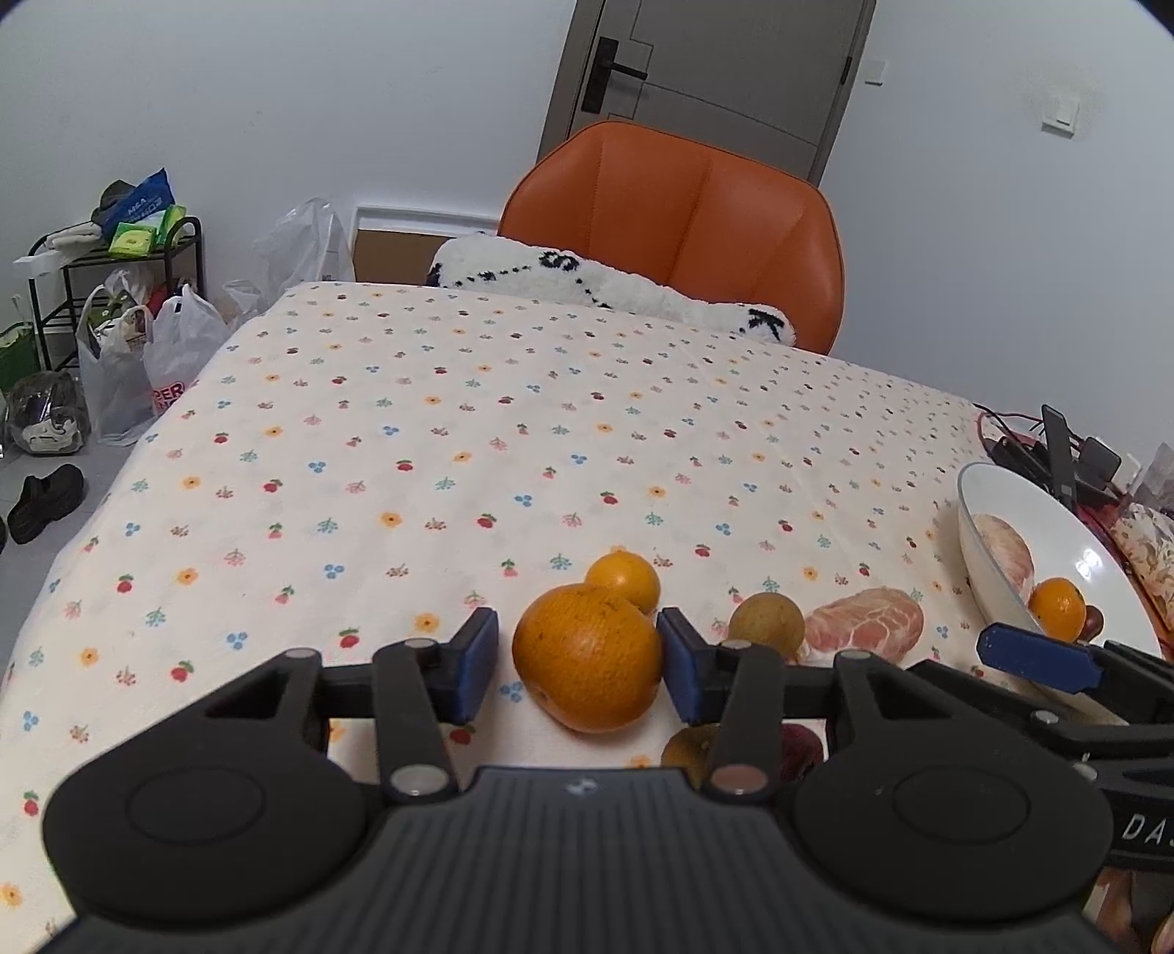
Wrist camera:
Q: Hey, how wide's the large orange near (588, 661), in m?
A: That'd be about 0.041 meters.
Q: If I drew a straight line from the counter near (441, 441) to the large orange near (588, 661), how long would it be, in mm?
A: It's about 143 millimeters.
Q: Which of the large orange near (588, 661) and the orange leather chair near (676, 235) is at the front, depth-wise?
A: The large orange is nearer.
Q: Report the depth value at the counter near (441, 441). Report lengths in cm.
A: Roughly 23.9 centimeters.
